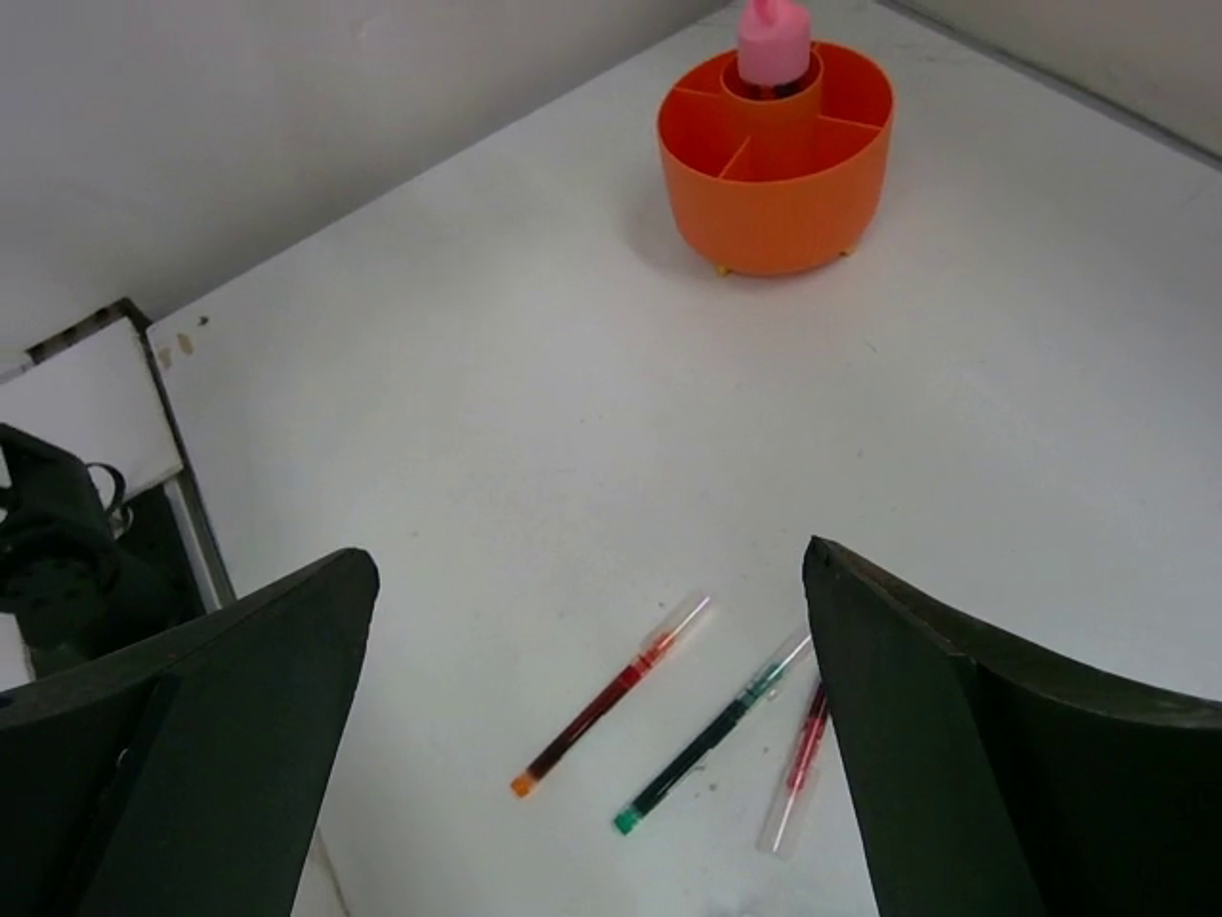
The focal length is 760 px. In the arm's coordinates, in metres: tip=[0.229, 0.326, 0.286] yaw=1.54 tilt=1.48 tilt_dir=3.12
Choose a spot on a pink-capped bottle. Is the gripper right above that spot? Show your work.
Pink-capped bottle: at (774, 27)
Where the gripper would land: (701, 809)
Offset right in the picture ~ 0.085 m
Offset up in the picture ~ 0.373 m
Picture right, in the arm's axes = (cos(yaw), sin(yaw)) = (cos(1.54), sin(1.54)) = (0.031, 1.000)
Picture up, in the arm's axes = (-sin(yaw), cos(yaw)) = (-1.000, 0.031)
Move = offset right * picture right + offset up * picture up = 0.085 * (0.031, 1.000) + 0.373 * (-1.000, 0.031) = (-0.370, 0.097) m
Target = tip + move = (0.229, 0.326) + (-0.370, 0.097) = (-0.141, 0.423) m
Distance to move = sqrt((-0.370)**2 + 0.097**2) = 0.383 m
Lined up (within 0.02 m)? 0.383 >= 0.02, so no
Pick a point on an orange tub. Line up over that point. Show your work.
Orange tub: at (774, 180)
Where the gripper would land: (701, 809)
Offset right in the picture ~ 0.081 m
Offset up in the picture ~ 0.354 m
Picture right, in the arm's axes = (cos(yaw), sin(yaw)) = (cos(1.54), sin(1.54)) = (0.031, 1.000)
Picture up, in the arm's axes = (-sin(yaw), cos(yaw)) = (-1.000, 0.031)
Move = offset right * picture right + offset up * picture up = 0.081 * (0.031, 1.000) + 0.354 * (-1.000, 0.031) = (-0.351, 0.092) m
Target = tip + move = (0.229, 0.326) + (-0.351, 0.092) = (-0.122, 0.418) m
Distance to move = sqrt((-0.351)**2 + 0.092**2) = 0.363 m
Lined up to begin with (within 0.02 m)? 0.363 >= 0.02, so no
